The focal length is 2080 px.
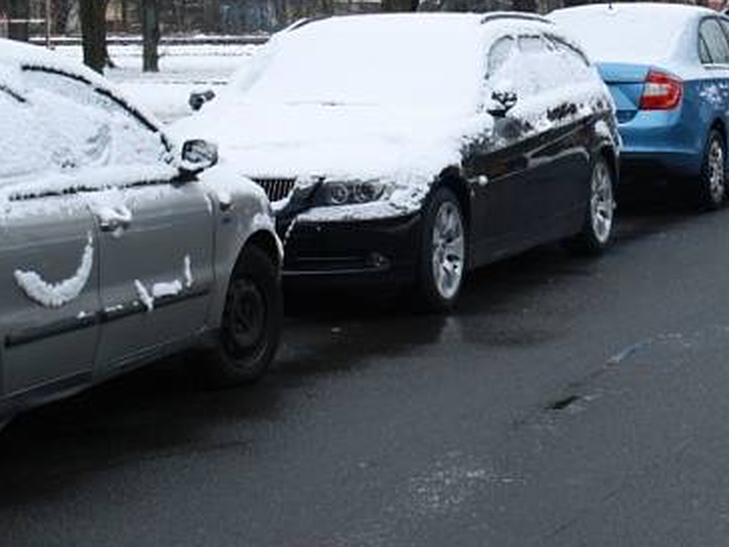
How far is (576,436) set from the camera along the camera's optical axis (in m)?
7.67

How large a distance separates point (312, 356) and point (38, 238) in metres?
2.79

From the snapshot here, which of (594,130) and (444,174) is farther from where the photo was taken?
(594,130)

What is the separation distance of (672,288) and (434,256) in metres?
1.60

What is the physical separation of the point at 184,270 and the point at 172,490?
1416 millimetres

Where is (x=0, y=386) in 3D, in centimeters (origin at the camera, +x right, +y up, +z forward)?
(-120, -37, 698)

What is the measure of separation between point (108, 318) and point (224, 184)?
1.29 metres

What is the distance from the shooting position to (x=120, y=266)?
7.69 metres

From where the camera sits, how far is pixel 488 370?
30.0ft

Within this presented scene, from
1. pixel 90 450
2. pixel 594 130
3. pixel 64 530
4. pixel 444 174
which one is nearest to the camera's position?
pixel 64 530

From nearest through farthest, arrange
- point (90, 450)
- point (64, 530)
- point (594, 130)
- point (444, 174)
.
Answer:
1. point (64, 530)
2. point (90, 450)
3. point (444, 174)
4. point (594, 130)

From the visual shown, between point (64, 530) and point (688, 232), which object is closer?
point (64, 530)

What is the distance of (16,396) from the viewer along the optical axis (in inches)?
280

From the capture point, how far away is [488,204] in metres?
11.4

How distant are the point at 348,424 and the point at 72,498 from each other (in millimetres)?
1430

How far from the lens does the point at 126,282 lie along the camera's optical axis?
7.74m

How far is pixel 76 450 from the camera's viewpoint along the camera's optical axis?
774 centimetres

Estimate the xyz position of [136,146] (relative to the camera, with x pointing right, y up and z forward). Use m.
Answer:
(-0.88, 0.49, 8.14)

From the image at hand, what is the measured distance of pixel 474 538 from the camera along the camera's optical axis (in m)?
6.26

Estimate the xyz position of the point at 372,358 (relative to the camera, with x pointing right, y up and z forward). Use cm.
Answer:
(4, -39, 960)

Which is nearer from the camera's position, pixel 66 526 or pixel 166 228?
pixel 66 526

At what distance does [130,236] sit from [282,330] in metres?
2.47

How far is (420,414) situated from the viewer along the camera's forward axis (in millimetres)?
8192
